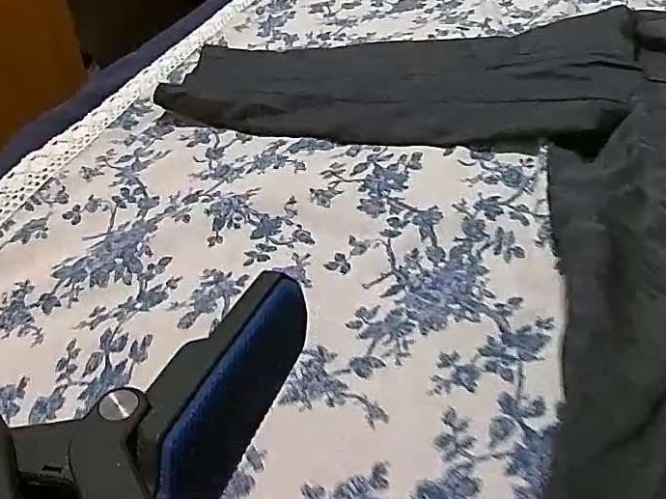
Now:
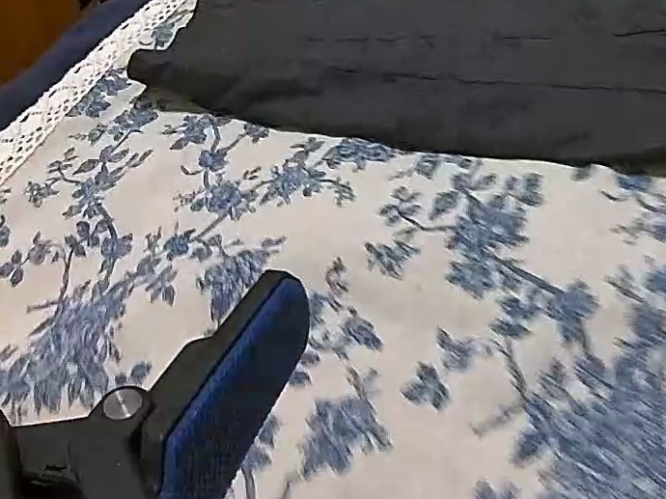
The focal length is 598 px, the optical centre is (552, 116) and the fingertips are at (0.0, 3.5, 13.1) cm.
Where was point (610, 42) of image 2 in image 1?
[481, 75]
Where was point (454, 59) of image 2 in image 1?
[377, 89]
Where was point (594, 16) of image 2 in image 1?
[475, 58]
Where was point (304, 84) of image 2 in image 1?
[275, 106]
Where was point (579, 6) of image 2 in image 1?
[469, 52]
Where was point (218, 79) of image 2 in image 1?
[217, 104]
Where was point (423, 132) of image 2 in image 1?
[355, 133]
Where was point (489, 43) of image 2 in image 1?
[402, 79]
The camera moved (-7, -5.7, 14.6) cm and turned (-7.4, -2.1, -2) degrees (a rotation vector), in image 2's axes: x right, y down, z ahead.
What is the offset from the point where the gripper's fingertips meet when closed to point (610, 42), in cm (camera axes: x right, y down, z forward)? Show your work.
Match in image 1: (481, 75)
Lens distortion: small
Corrected for the turn = (481, 75) rotated by (7.4, 2.1, 2) degrees = (505, -6)
Disparity in x = 505 - 610 = -105 px
Pixels from centre = 505 - 552 = -47 px
Depth = (focal length * move right - pixels from centre * move ahead) / disparity = (598 * (-7) - (-47) * 14.6) / (-105) = (-4186 - (-686.2)) / (-105) = -3499.8 / (-105) = 33.3 cm
Right of the camera = (x - centre x) * depth / focal length = (610 - 552) * 33.3 / 598 = 3.2 cm
Down from the camera = (y - centre y) * depth / focal length = (42 - 116) * 33.3 / 598 = -4.1 cm
From the fingertips = (right, down, depth) - fingertips = (3.2, -4.1, 33.3) - (0.0, 3.5, 13.1) = (3.2, -7.6, 20.2) cm
Would the fingertips close on that exact spot? no
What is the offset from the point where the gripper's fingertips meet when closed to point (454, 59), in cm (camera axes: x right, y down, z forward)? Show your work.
Match in image 1: (377, 89)
Lens distortion: too large to triangulate
Estimated depth ≈ 32.5 cm
Right of the camera = (x - centre x) * depth / focal length = (454 - 552) * 32.5 / 598 = -5.3 cm
Down from the camera = (y - centre y) * depth / focal length = (59 - 116) * 32.5 / 598 = -3.1 cm
From the fingertips = (right, down, depth) - fingertips = (-5.3, -3.1, 32.5) - (0.0, 3.5, 13.1) = (-5.3, -6.6, 19.4) cm
Would the fingertips close on that exact spot? no
